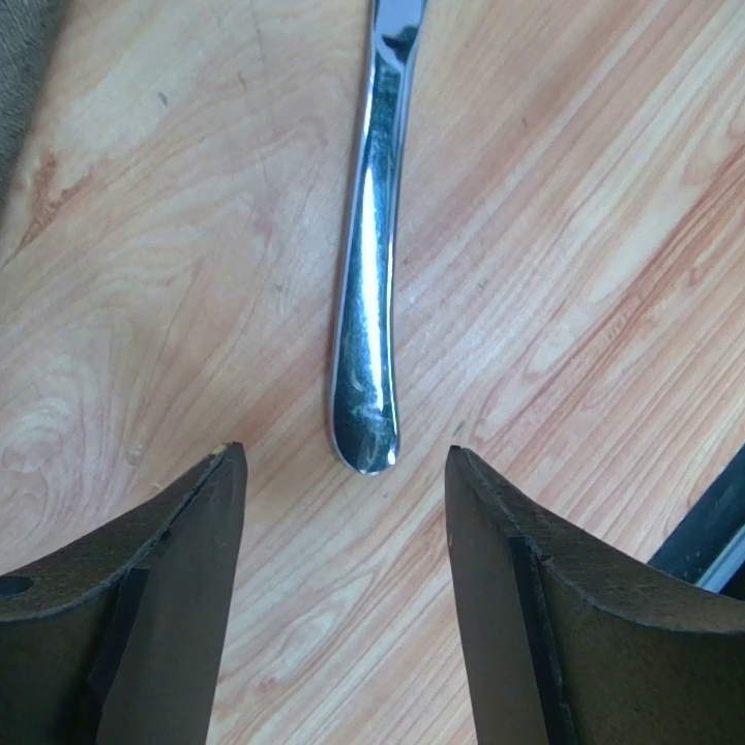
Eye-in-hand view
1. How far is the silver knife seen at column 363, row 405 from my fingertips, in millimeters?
37 millimeters
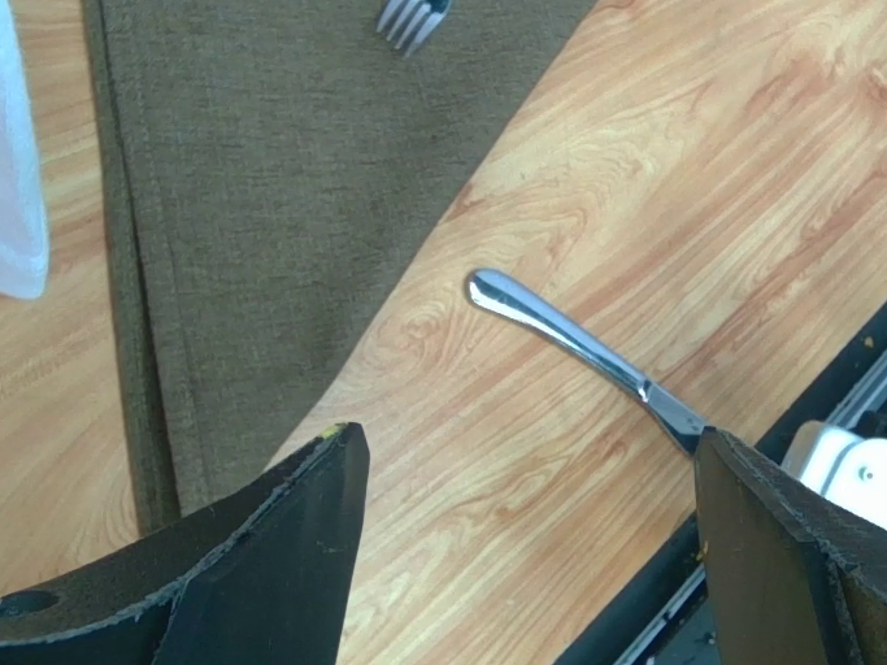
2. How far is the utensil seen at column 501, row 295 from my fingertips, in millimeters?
254 millimeters
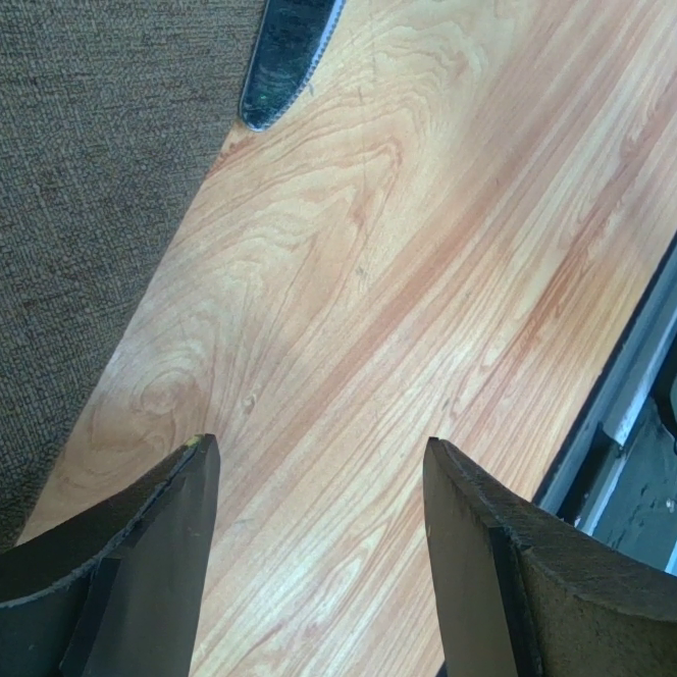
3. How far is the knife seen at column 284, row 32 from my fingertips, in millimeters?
112 millimeters
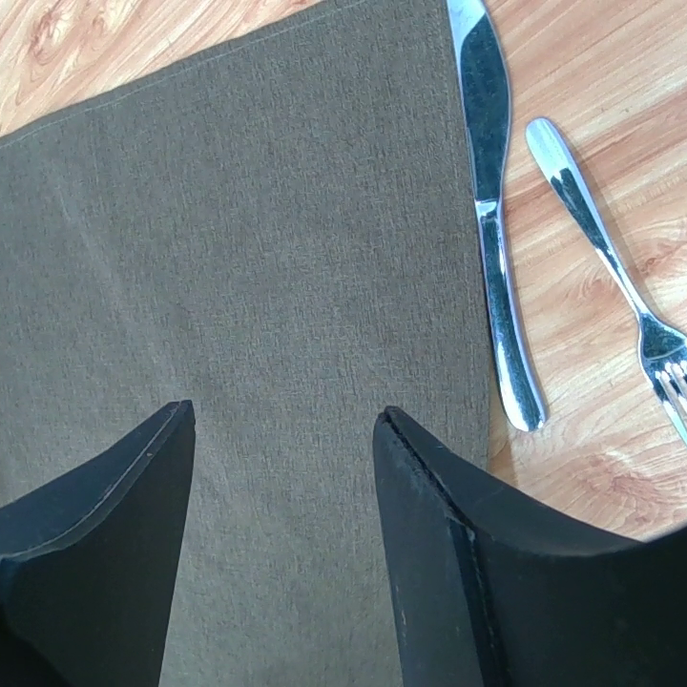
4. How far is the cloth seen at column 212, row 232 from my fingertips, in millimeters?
266 millimeters
